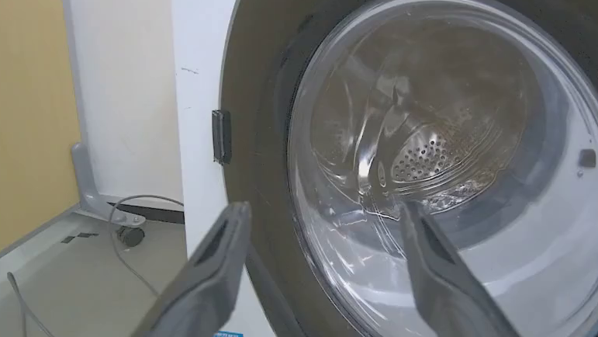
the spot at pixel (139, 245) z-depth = 107.2 cm
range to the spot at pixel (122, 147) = 112.4 cm
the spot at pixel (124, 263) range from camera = 99.8 cm
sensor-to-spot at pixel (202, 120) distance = 47.0 cm
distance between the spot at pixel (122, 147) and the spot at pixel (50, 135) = 17.8 cm
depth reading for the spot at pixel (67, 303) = 85.6 cm
